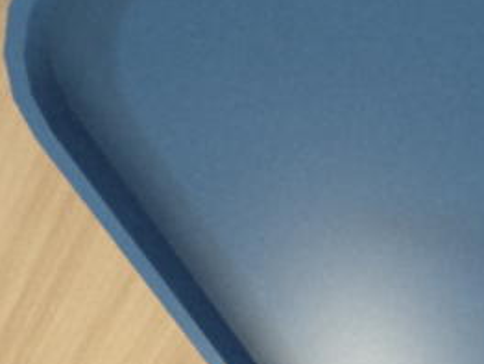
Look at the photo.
(1) distance from the spot at pixel [213, 241] to the tray at [464, 108], in centimeters? Just the number.
Solution: 8.7
(2) Less than 9 cm from the camera: is that where the tray at [464, 108] is? Return a boolean.
Solution: false
(3) whats closer to the camera the spot at pixel [372, 235] or the spot at pixel [36, 39]
Solution: spot at pixel [36, 39]
(4) is the spot at pixel [213, 241] further away than 30 cm from cam
Return a boolean.
Solution: false
